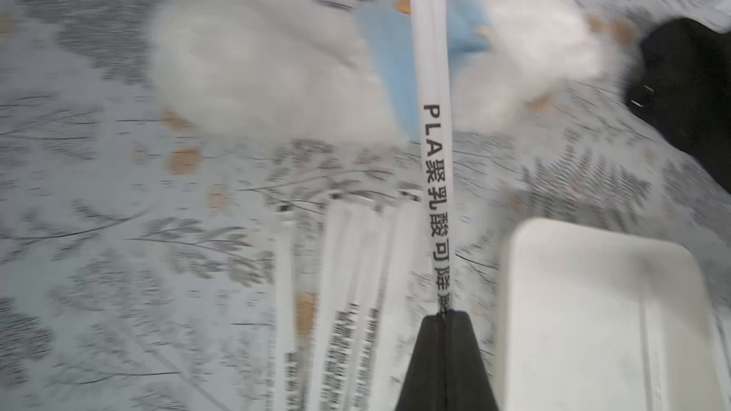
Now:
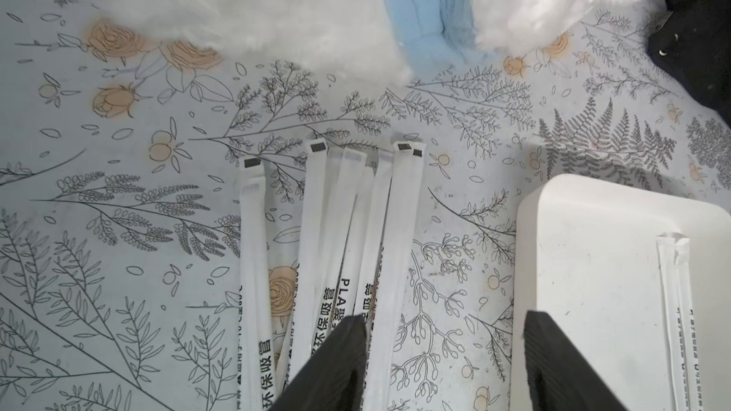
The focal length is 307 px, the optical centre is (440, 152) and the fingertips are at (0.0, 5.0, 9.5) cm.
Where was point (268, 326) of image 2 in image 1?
[293, 341]
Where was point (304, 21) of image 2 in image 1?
[328, 117]
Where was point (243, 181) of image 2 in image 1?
[277, 223]
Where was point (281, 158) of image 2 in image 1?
[306, 204]
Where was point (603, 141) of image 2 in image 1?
[581, 184]
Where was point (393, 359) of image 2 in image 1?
[392, 372]
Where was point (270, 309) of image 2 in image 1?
[295, 327]
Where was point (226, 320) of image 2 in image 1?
[262, 335]
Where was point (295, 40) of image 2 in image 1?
[322, 130]
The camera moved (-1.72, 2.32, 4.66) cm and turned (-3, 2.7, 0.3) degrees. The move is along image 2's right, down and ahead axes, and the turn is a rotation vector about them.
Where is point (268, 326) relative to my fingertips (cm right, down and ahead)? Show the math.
Same point in image 1: (293, 341)
Lens distortion: small
Without the rotation = (293, 341) rotated by (3, -2.7, -0.3) degrees = (281, 324)
Parallax in x = 281 - 268 = 13 px
Pixels from centre = 281 - 440 = -159 px
Depth = (focal length * move right - pixels from centre * move ahead) / parallax = (307 * (-1.72) - (-159) * 4.66) / 13 = (-528.04 - (-740.94)) / 13 = 212.9 / 13 = 16.4 cm
Right of the camera ~ -9.2 cm
Down from the camera ~ 8.7 cm
Offset = (right, down, depth) - fingertips = (-9.2, 8.7, 16.4) - (0.0, 5.0, 9.5) = (-9.2, 3.7, 6.9) cm
Would the fingertips close on that exact spot? no
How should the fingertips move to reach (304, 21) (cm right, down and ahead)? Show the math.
Same point in image 1: (328, 117)
Lens distortion: small
Without the rotation = (328, 117) rotated by (3, -2.7, -0.3) degrees = (310, 100)
Parallax in y = 100 - 21 = 79 px
Pixels from centre = 100 - 152 = -52 px
Depth = (focal length * move down - pixels from centre * move ahead) / parallax = (307 * 2.32 - (-52) * 4.66) / 79 = (712.24 - (-242.32)) / 79 = 954.56 / 79 = 12.1 cm
Right of the camera ~ -5.4 cm
Down from the camera ~ -4.9 cm
Offset = (right, down, depth) - fingertips = (-5.4, -4.9, 12.1) - (0.0, 5.0, 9.5) = (-5.4, -9.9, 2.6) cm
Would the fingertips close on that exact spot? no
